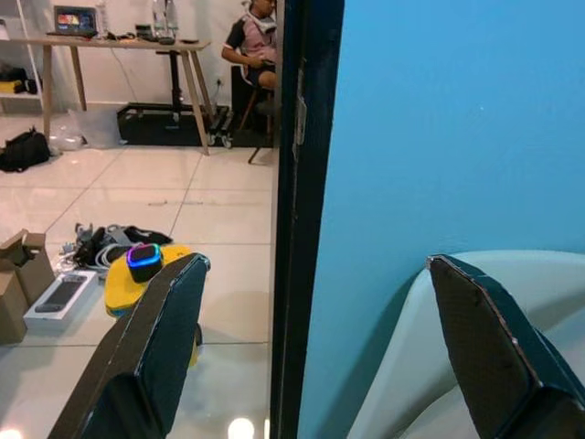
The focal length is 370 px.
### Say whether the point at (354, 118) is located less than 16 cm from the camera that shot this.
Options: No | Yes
No

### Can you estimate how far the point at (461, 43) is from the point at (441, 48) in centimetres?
1.5 cm

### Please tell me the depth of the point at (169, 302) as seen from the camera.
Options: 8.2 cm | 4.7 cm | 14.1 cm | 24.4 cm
8.2 cm

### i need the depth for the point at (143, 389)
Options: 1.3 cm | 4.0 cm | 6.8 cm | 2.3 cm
6.8 cm

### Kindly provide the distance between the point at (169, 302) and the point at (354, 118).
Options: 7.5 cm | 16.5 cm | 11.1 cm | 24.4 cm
24.4 cm

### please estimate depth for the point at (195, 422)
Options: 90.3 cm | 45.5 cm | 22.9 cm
90.3 cm

